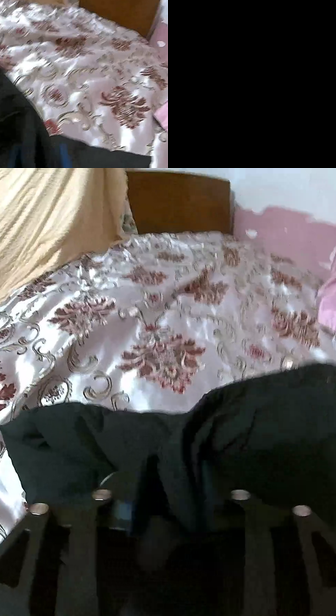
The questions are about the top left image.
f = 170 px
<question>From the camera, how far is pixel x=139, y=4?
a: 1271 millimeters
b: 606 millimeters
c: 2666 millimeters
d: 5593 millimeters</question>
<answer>a: 1271 millimeters</answer>
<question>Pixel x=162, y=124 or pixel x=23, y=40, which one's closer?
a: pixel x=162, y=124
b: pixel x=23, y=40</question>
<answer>a: pixel x=162, y=124</answer>
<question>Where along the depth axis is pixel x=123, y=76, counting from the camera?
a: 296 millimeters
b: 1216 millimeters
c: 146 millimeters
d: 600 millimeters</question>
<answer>d: 600 millimeters</answer>
